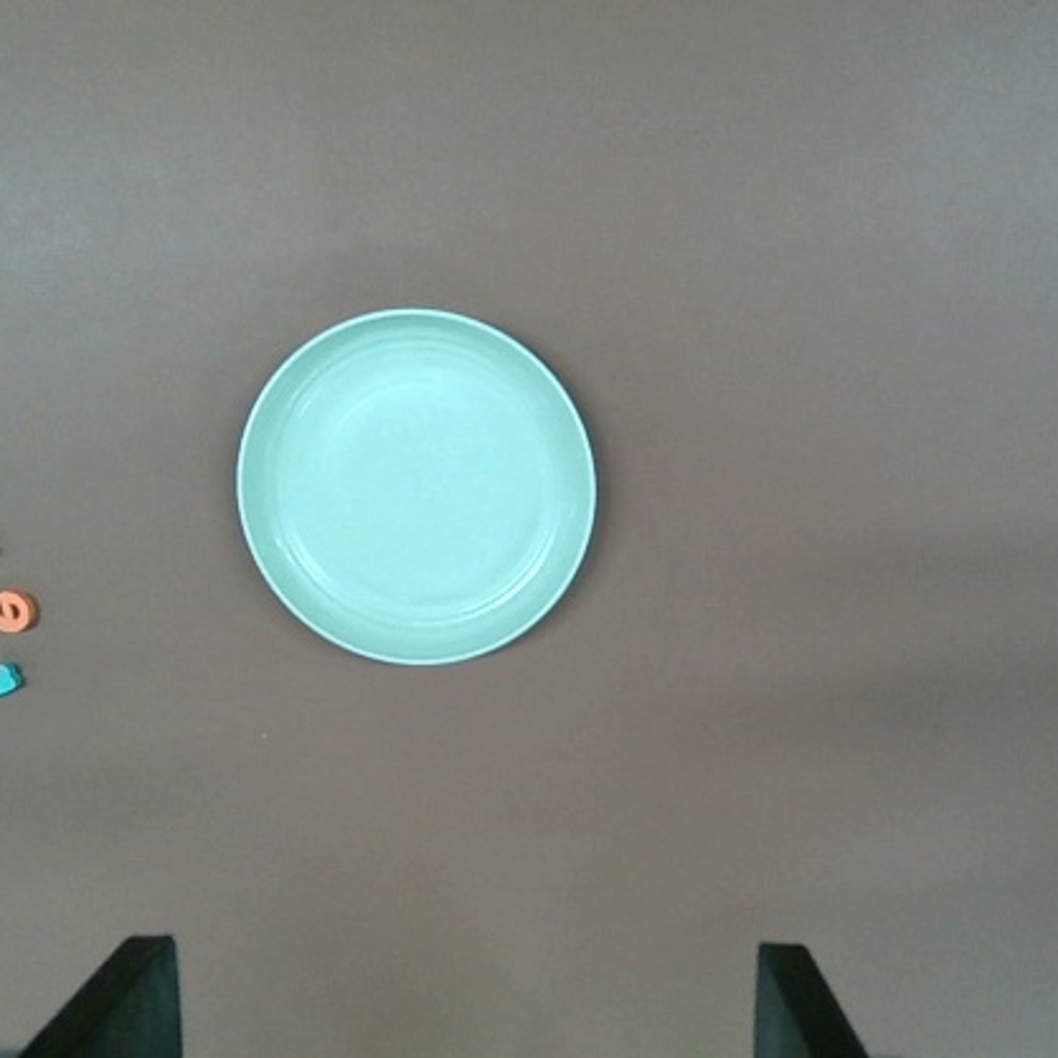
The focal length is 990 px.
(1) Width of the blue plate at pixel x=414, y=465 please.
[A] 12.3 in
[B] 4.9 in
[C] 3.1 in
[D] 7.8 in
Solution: D
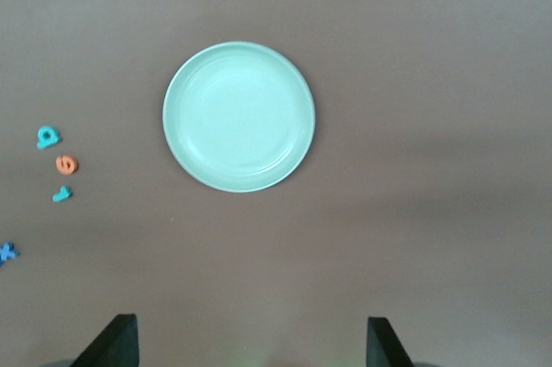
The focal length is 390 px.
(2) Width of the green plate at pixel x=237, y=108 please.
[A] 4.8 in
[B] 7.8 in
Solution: B
